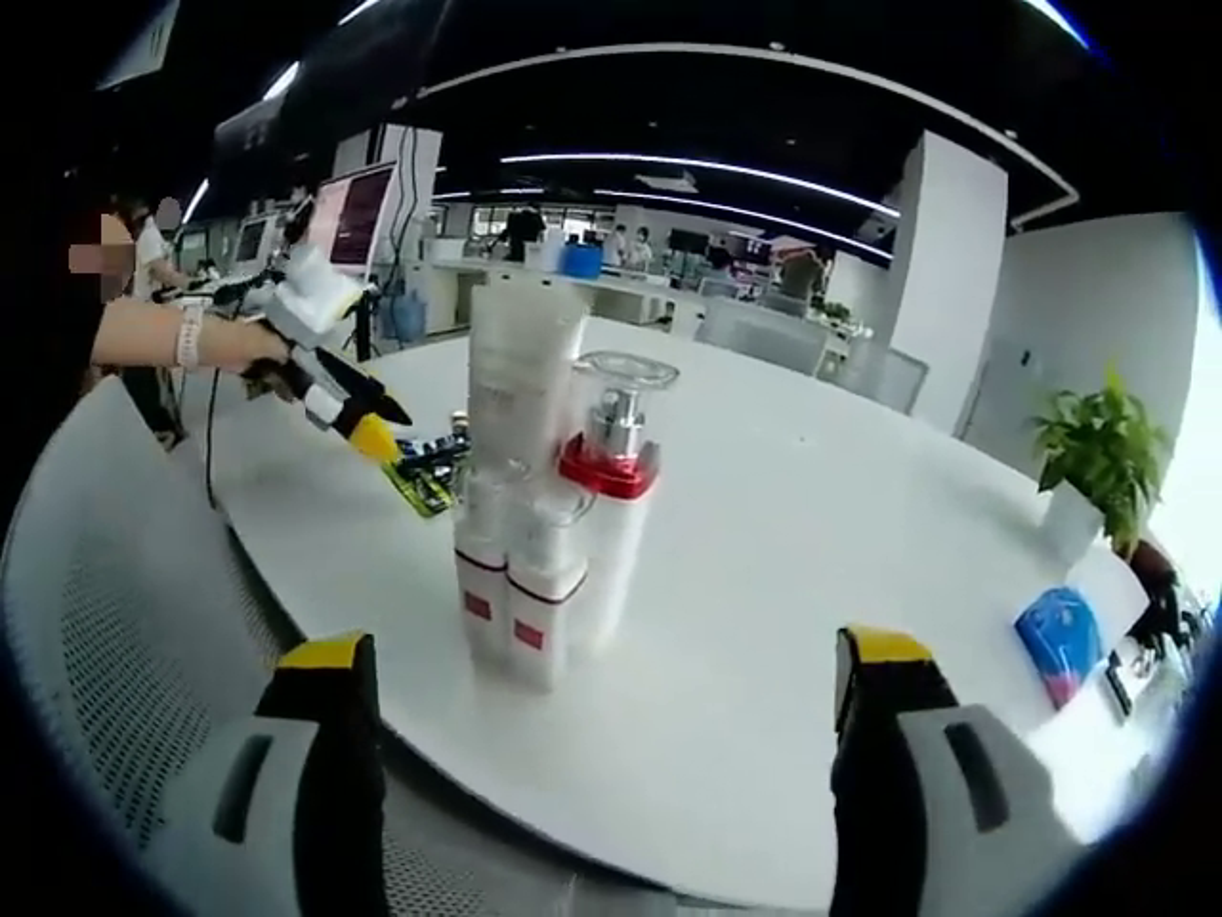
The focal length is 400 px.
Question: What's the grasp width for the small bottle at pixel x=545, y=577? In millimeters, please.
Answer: 31 mm.

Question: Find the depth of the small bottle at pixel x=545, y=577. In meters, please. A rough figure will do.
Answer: 0.15 m.

